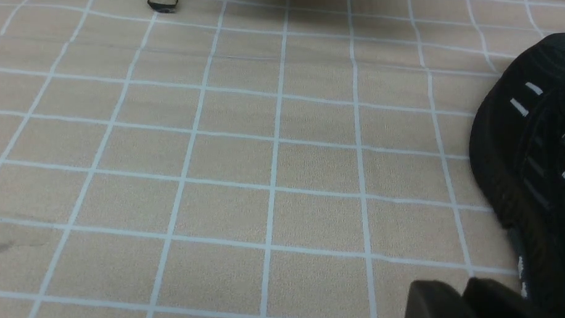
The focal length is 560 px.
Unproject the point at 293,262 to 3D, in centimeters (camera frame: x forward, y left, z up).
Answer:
(26.9, -0.6, -5.0)

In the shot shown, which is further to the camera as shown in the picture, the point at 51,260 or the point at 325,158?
the point at 325,158

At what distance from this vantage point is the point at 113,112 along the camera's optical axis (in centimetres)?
33.8

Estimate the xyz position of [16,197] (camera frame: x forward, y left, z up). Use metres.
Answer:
(0.282, 0.138, -0.020)

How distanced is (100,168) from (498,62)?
287 mm

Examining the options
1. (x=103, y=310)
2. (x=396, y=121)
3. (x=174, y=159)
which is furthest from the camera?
(x=396, y=121)

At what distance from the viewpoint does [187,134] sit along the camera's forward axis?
1.084 feet

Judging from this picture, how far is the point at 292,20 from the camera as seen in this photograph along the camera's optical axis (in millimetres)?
434

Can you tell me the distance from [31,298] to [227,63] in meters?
0.207

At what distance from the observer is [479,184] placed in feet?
1.024

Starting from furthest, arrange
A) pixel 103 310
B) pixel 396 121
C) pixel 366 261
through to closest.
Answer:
pixel 396 121 > pixel 366 261 > pixel 103 310

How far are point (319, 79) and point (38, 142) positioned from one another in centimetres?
18.4

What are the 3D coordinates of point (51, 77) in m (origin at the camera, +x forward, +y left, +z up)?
(0.358, 0.151, 0.053)

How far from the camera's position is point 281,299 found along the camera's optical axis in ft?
0.831

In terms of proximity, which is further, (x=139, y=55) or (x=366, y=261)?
(x=139, y=55)

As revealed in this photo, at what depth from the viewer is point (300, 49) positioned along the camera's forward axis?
40.5 cm

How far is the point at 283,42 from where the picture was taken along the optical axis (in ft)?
1.349

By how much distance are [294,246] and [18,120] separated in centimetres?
18.3

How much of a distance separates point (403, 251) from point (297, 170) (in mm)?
74

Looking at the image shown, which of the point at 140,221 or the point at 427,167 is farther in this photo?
the point at 427,167

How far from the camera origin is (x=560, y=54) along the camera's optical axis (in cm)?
31.8

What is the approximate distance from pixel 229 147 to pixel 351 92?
0.098 meters

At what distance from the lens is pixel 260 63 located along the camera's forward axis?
0.388 m
